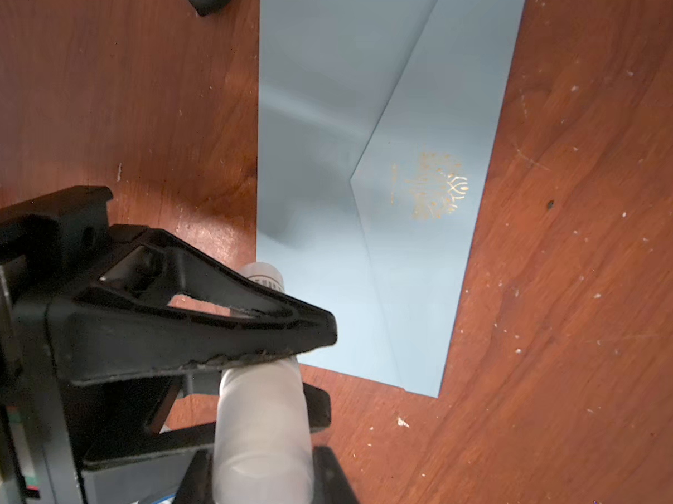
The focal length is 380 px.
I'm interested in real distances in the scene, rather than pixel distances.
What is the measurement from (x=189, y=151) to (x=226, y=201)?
0.034 meters

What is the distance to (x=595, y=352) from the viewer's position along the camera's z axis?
0.212 metres

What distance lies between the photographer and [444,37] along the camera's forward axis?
0.174 metres

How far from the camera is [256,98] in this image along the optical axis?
0.192m

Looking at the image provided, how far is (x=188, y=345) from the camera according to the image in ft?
0.322

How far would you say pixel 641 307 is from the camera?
202 mm

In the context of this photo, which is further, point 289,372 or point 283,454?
point 289,372

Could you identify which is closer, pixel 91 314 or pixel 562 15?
pixel 91 314

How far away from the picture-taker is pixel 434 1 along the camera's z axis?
0.171m

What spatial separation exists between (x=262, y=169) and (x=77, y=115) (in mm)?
125

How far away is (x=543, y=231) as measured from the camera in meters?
0.196

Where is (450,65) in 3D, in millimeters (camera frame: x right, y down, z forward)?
(47, -76, 177)

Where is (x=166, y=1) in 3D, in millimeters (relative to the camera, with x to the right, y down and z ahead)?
(-89, -123, 183)

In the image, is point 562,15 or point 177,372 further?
point 562,15

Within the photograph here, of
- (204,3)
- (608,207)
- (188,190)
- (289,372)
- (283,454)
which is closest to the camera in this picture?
(283,454)

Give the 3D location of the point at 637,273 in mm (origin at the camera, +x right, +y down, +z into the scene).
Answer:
(130, 9, 198)

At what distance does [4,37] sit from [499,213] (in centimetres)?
30.0

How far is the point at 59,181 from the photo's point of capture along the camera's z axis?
0.223 metres

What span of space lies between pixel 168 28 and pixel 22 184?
15.4 centimetres

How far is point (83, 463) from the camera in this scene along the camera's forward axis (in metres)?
0.099

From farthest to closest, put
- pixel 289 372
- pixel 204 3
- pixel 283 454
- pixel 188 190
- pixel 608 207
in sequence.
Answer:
pixel 188 190 → pixel 608 207 → pixel 204 3 → pixel 289 372 → pixel 283 454

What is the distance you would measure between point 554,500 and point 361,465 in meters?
0.108

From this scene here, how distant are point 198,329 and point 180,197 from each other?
0.456 feet
